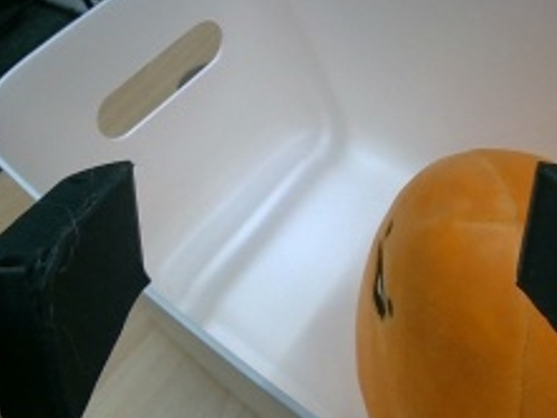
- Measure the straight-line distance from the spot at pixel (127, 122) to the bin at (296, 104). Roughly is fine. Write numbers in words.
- Six inches
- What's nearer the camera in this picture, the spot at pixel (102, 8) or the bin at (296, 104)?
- The spot at pixel (102, 8)
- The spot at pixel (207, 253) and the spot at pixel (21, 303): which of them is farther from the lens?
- The spot at pixel (207, 253)
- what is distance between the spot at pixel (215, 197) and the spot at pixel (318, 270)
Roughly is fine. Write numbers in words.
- Three inches
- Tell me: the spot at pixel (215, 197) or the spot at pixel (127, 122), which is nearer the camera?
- The spot at pixel (215, 197)
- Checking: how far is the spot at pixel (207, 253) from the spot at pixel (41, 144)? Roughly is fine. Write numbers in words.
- Four inches
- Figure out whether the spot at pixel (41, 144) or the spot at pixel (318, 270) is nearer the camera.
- The spot at pixel (41, 144)
